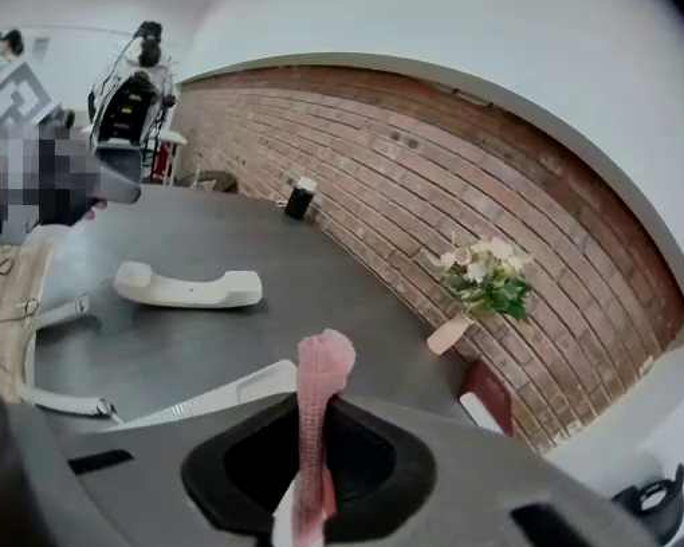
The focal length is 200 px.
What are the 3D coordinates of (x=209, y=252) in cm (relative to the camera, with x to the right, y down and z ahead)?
(-25.6, -4.5, 34.3)

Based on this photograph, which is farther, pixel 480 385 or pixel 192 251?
pixel 480 385

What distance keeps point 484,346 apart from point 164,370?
74.9 cm

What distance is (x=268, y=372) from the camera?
0.165 m

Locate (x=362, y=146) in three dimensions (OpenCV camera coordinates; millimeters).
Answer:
(88, -480, 713)

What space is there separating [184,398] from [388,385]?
0.309 meters

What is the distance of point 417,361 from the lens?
16.94 inches

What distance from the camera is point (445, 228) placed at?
0.594m

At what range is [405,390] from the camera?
33.4 cm

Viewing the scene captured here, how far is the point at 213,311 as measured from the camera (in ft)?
0.817

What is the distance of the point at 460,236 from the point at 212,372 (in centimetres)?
67.2

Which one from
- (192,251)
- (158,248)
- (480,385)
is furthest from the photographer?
(480,385)

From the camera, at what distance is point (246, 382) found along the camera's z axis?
0.149 meters

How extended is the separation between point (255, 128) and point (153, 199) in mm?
995

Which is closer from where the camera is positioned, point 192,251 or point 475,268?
point 192,251

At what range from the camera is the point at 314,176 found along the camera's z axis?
84.3 cm

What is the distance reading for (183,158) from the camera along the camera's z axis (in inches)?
74.59

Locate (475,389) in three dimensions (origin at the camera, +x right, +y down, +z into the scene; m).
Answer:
(0.315, 0.257, 0.386)

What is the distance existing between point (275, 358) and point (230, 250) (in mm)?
262

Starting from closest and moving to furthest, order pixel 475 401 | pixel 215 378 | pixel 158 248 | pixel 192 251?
pixel 215 378 → pixel 158 248 → pixel 192 251 → pixel 475 401

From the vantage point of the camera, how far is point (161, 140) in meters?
1.070

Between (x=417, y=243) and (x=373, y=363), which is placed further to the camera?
(x=417, y=243)

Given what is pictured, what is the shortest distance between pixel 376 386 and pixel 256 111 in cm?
154.7
